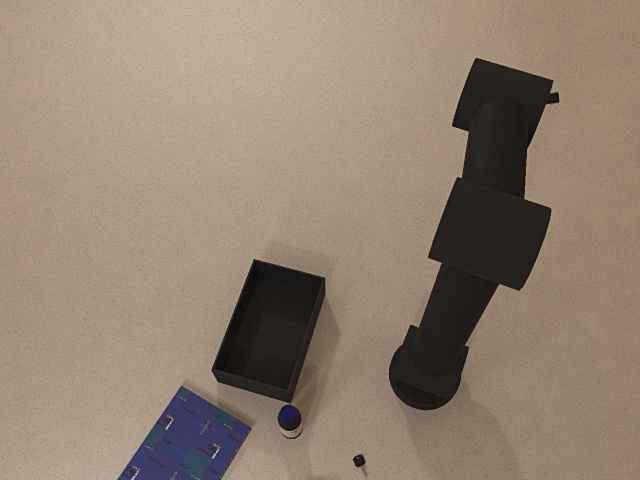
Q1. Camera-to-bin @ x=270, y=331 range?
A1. The depth is 1.4 m.

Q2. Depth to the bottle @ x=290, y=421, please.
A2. Roughly 1.2 m.

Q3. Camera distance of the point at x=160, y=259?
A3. Its depth is about 1.5 m.

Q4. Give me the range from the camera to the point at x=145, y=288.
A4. It's roughly 1.4 m from the lens.

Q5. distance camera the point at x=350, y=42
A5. 1.8 m.

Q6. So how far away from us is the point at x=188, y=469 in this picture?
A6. Depth: 1.2 m.

